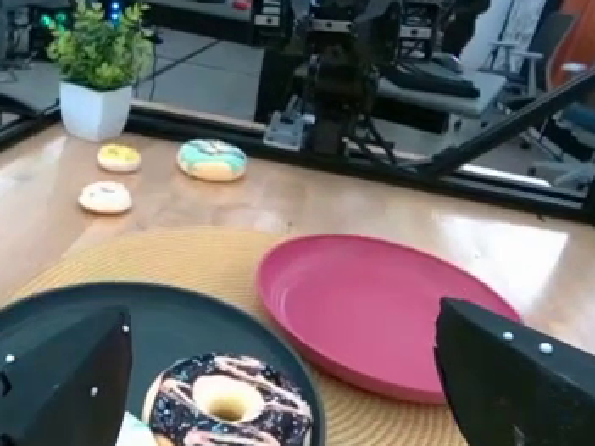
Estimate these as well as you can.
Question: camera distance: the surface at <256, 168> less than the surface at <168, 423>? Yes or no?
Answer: No

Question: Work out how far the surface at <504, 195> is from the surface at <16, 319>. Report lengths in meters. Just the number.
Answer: 0.631

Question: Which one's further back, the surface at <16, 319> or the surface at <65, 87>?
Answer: surface at <65, 87>

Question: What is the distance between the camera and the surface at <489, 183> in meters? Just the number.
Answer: 0.792

